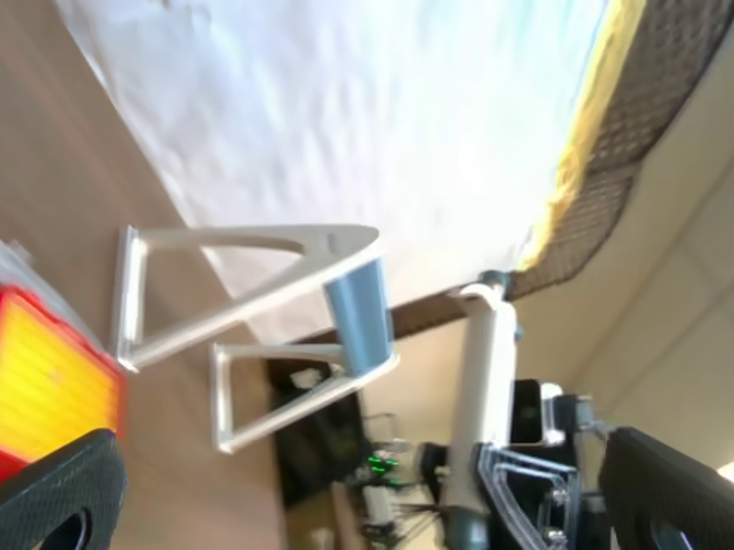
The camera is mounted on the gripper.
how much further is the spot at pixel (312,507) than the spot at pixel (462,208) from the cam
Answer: Around 282 mm.
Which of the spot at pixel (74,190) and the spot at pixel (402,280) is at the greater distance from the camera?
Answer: The spot at pixel (402,280).
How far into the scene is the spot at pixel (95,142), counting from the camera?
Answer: Around 517 mm.
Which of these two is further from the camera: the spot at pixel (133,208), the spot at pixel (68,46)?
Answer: The spot at pixel (133,208).
